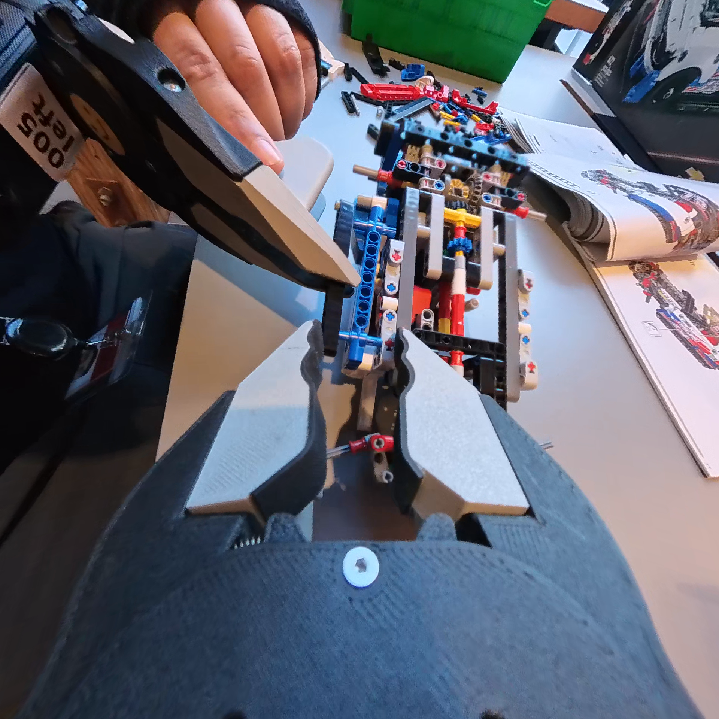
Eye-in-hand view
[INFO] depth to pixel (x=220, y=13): 132mm
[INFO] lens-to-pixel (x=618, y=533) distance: 186mm
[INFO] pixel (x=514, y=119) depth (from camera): 425mm
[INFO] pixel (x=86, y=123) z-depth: 150mm
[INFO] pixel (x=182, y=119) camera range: 112mm
